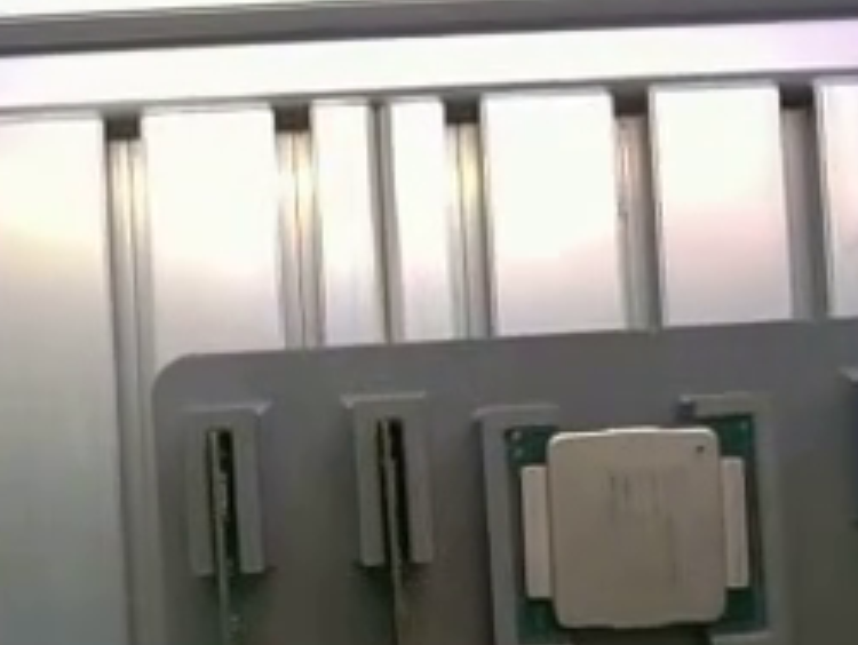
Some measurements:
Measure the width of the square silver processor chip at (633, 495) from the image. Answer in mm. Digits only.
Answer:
39
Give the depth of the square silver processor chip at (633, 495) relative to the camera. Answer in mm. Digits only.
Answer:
295
